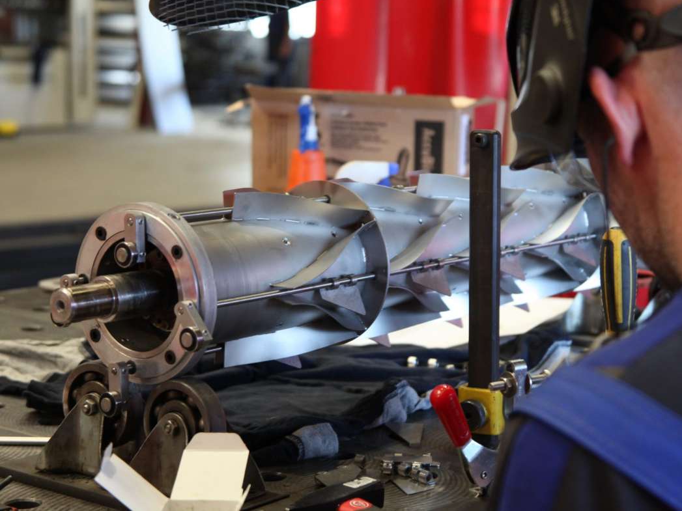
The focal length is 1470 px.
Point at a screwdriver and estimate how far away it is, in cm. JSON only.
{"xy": [618, 281], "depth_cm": 165.3}
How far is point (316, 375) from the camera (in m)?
1.861
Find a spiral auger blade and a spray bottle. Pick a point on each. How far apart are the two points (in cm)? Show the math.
Spiral auger blade: at (313, 269), depth ≈ 156.9 cm
Spray bottle: at (307, 149), depth ≈ 264.8 cm
Gap in the image plane ≈ 21.0 cm
Depth gap = 264.8 − 156.9 = 107.9 cm
Total distance = √(gap in the image plane² + depth gap²) = √(21.0² + 107.9²) = 109.9 cm
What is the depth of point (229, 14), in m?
1.475
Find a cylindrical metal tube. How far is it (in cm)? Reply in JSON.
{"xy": [111, 297], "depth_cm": 146.2}
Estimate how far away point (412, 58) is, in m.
3.784
